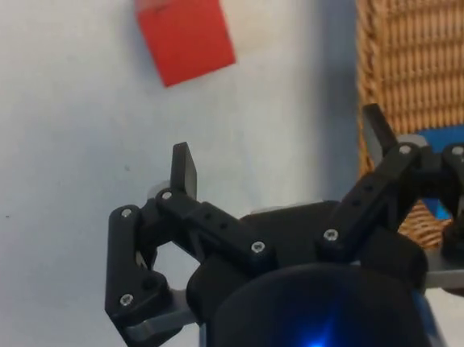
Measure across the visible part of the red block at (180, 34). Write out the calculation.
Actual size ≈ 4.7 cm
Opposite edges: (147, 44), (224, 22)
Size in the image = sqrt((224 - 147)^2 + (44 - 22)^2) = 80 px
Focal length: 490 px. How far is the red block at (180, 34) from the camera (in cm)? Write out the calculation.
Distance = focal length * actual size / size in the image = 490 * 4.7 / 80 = 28.8 cm
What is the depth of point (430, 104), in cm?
37.6
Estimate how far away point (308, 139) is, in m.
0.40
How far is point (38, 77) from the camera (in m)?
0.35
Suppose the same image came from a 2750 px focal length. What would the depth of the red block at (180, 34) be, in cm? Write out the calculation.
Distance = focal length * actual size / size in the image = 2750 * 4.7 / 80 = 161.6 cm
